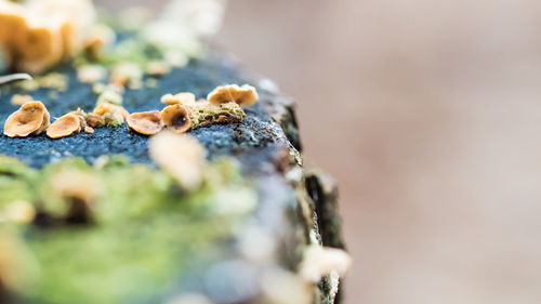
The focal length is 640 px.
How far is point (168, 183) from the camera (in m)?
0.171
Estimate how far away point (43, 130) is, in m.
0.207
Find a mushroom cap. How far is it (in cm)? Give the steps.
Pixel: (180, 158)
Endpoints: (156, 135), (203, 180)
Apparent size = √((203 - 156)² + (180 - 135)²) = 65 px
True size ≈ 1.7 cm
Distance from the camera = focal length × true size / apparent size = 640 × 1.7 / 65 = 16.7 cm
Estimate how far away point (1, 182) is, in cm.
17.6
